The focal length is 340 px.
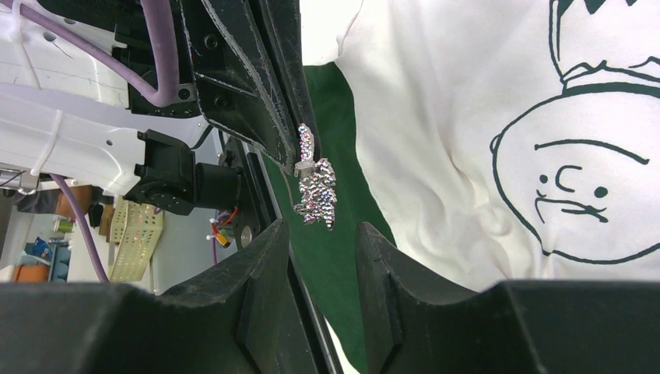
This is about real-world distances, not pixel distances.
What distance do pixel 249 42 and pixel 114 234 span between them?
112.2 cm

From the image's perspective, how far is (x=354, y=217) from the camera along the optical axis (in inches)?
11.51

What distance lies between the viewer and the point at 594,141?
0.553 ft

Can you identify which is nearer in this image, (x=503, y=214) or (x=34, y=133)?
(x=503, y=214)

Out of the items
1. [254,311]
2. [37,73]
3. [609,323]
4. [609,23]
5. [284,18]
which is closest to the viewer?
[609,323]

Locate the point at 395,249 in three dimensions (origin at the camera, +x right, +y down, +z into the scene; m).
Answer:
(0.021, 0.020, 0.106)

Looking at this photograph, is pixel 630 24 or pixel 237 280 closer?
pixel 237 280

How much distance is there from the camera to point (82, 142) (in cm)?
34.3

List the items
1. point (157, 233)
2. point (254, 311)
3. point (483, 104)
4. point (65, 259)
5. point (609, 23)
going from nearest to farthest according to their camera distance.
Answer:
point (254, 311) < point (609, 23) < point (483, 104) < point (157, 233) < point (65, 259)

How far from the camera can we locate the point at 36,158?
32.5 cm

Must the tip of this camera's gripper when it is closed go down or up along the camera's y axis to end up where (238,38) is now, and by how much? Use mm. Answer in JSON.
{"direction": "up", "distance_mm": 78}

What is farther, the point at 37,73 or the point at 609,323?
the point at 37,73

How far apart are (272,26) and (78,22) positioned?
0.602 feet

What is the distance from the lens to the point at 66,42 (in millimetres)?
236

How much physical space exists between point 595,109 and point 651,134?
26mm

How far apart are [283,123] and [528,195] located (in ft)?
0.469

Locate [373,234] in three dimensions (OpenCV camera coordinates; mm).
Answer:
(16, 17, 122)

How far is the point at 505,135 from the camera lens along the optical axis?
0.664 ft

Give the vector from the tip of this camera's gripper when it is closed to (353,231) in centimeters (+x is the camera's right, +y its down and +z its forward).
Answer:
(2.6, 2.1, 14.3)

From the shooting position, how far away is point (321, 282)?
319 millimetres

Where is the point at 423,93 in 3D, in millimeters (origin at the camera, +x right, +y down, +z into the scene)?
(73, -70, 254)

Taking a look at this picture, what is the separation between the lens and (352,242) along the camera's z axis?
29.0cm

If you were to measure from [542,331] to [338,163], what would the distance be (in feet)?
0.947

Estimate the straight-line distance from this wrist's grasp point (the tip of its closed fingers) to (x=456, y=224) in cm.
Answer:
10.7

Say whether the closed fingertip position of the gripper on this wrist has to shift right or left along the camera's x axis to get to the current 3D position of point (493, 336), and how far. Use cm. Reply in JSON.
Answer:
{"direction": "right", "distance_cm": 2.0}

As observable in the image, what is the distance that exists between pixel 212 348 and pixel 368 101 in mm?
268

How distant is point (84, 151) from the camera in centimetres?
34.6
